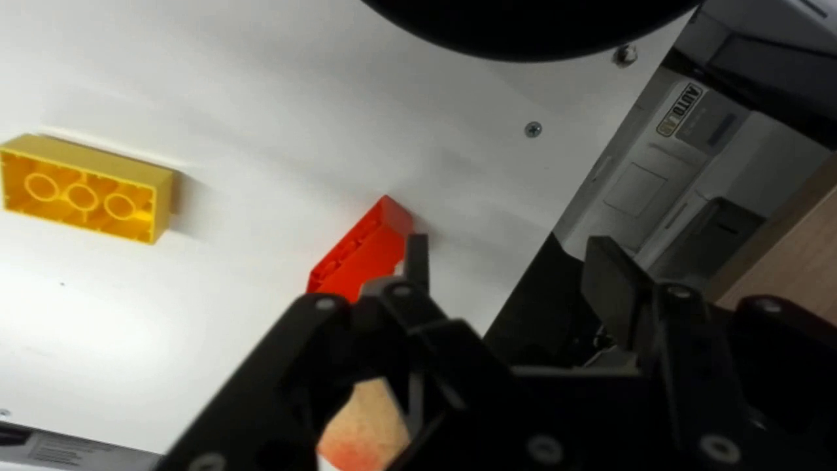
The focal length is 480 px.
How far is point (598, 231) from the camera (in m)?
0.964
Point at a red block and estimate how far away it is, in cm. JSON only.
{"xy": [364, 257], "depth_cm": 22.5}
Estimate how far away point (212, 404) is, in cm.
8.4
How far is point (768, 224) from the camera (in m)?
0.388
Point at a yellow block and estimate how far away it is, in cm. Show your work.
Location: (76, 185)
Edges: (74, 225), (93, 148)
Size in the image = √((93 − 74)² + (225 − 148)²) = 79 px
Physical size ≈ 3.7 cm
Depth = focal length × physical size / size in the image = 480 × 3.7 / 79 = 22.5 cm
